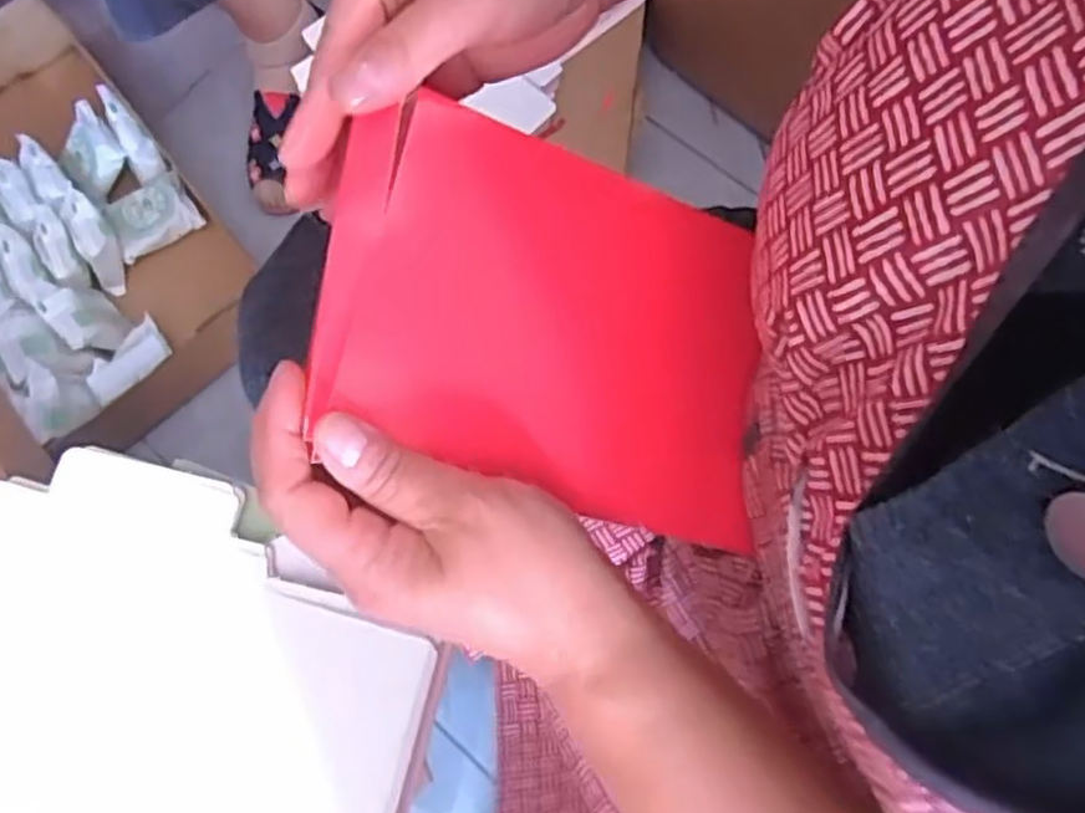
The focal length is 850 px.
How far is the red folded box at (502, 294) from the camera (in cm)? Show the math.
Endpoints: (325, 255), (755, 376)
Physical span ≈ 16.7 cm
Apparent span = sqrt((755 - 325)^2 + (376 - 255)^2) = 447 px
Depth = focal length * physical span / apparent span = 850 * 16.7 / 447 = 31.8 cm
